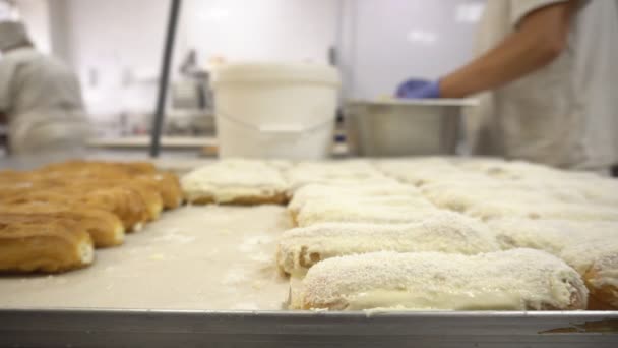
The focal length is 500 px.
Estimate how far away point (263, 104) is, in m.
0.961
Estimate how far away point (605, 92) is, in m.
1.019
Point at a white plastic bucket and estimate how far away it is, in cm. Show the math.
Position in the image: (275, 110)
Edges: (215, 110), (335, 110)
Apparent size = 335 - 215 = 120 px
True size ≈ 23.5 cm
Distance from the camera = focal length * true size / apparent size = 500 * 23.5 / 120 = 97.9 cm
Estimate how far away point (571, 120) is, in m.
1.003
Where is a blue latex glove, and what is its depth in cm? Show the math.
Position in the image: (419, 89)
Edges: (397, 90), (439, 89)
Apparent size = sqrt((439 - 397)^2 + (90 - 89)^2) = 42 px
True size ≈ 9.8 cm
Distance from the camera = focal length * true size / apparent size = 500 * 9.8 / 42 = 116.7 cm
